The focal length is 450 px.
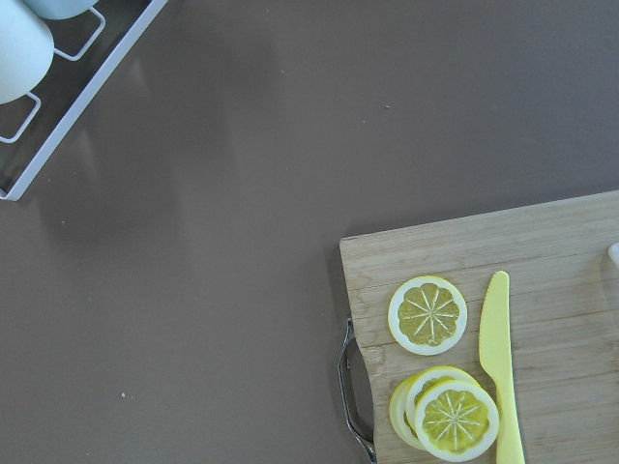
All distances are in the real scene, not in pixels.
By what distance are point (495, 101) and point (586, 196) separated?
100 millimetres

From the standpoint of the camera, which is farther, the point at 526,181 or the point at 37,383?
the point at 37,383

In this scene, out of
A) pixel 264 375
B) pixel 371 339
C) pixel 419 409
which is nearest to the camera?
pixel 419 409

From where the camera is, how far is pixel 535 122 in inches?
13.83

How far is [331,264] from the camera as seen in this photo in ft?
1.186

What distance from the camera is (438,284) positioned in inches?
13.13

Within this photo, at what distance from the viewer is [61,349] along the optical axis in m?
0.378

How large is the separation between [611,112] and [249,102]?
0.286 meters

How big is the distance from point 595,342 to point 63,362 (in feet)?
1.382

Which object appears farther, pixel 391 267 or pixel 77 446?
pixel 77 446

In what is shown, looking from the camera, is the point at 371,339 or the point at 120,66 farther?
the point at 120,66

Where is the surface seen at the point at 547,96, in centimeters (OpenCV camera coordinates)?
(18.7, -10.8, 35.1)

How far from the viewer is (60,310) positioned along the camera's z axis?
38.0cm

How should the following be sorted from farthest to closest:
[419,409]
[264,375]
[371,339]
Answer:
[264,375], [371,339], [419,409]

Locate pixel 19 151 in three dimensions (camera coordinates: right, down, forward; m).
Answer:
(-0.247, -0.071, 0.382)

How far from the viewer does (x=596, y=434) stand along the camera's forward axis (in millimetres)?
326

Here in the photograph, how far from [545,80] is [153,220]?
33.5 centimetres

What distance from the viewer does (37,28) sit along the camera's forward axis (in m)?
0.288

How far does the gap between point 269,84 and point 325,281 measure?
0.169 meters

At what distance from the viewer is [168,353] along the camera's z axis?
1.215 ft

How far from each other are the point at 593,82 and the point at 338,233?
23.0cm

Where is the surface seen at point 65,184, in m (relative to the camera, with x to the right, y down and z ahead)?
(-0.208, -0.042, 0.383)

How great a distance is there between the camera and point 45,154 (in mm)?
380
